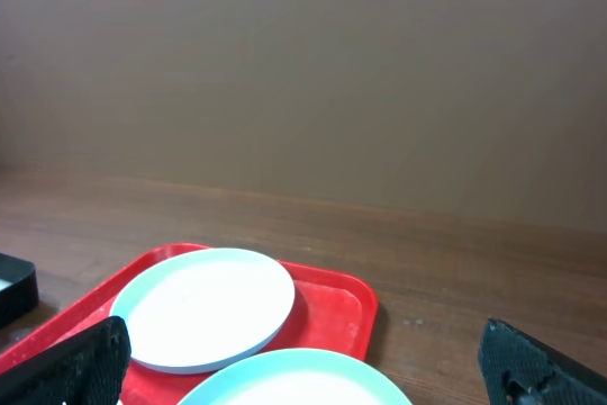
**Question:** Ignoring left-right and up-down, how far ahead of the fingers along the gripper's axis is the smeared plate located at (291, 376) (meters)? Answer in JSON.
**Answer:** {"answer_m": 0.140}

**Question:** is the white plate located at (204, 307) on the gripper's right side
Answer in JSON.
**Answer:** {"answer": false}

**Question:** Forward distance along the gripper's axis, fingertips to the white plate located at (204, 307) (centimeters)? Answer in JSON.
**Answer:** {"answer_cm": 23.5}

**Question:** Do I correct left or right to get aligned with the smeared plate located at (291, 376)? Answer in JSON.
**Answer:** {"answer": "left"}

